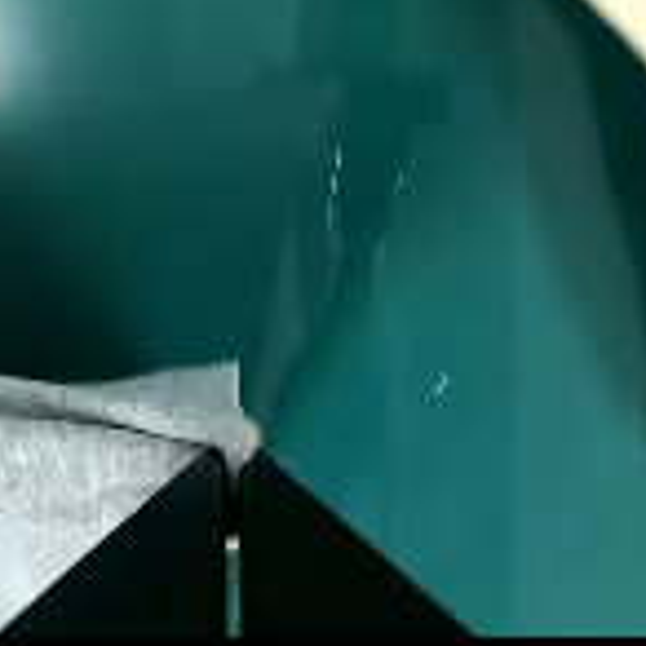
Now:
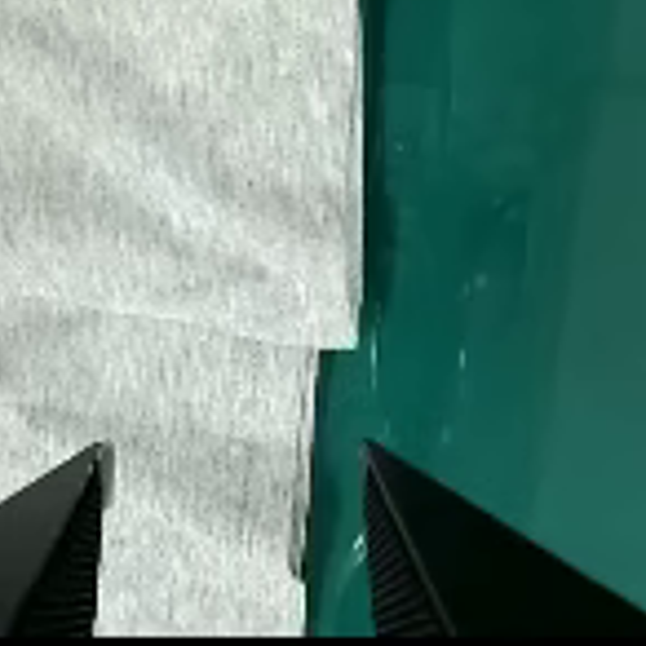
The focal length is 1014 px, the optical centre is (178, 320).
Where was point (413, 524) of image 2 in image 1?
on the gripper
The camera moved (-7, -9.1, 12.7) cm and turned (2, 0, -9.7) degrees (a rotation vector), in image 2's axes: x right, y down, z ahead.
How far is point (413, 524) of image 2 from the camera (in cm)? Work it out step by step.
In image 1: it moves with the camera, so can't triangulate
Estimated depth ≈ 14.1 cm
